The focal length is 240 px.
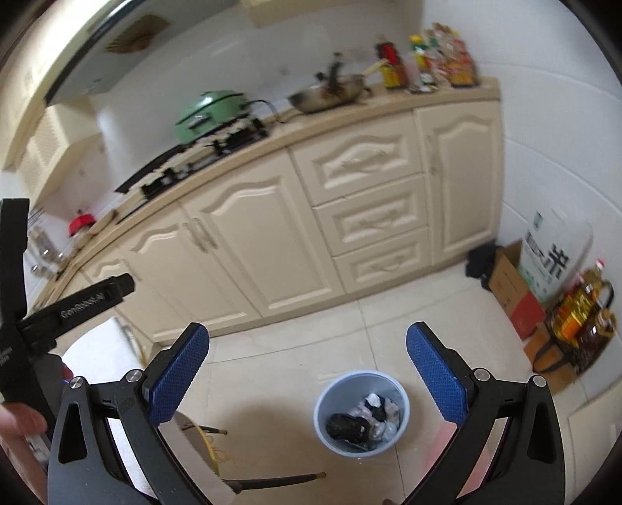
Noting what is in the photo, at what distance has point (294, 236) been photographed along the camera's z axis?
81.3 centimetres

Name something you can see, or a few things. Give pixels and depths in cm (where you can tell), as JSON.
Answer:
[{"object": "bin", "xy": [362, 412], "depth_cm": 63.6}, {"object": "rice bag", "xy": [552, 256]}]

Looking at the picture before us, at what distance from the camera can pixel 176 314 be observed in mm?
1049

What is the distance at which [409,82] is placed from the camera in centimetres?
75.3

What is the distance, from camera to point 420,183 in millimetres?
707

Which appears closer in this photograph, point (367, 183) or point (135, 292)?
point (367, 183)

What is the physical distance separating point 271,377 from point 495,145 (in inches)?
50.21

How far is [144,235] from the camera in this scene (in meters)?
0.76

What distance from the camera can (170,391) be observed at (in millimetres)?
68

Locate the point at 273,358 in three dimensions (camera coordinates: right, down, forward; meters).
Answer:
(-0.140, 0.451, 0.979)

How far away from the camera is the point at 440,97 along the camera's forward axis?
0.53 meters

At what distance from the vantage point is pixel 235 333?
1.16 meters

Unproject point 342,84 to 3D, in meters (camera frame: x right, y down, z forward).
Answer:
(0.121, -0.560, 0.637)

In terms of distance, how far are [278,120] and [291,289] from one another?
0.71 meters

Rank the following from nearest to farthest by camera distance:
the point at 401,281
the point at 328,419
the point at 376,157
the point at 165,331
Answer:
the point at 328,419 < the point at 376,157 < the point at 401,281 < the point at 165,331

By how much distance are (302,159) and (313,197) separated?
12.7cm

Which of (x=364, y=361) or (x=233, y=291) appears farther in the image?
(x=233, y=291)

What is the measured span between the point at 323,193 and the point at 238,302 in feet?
1.97
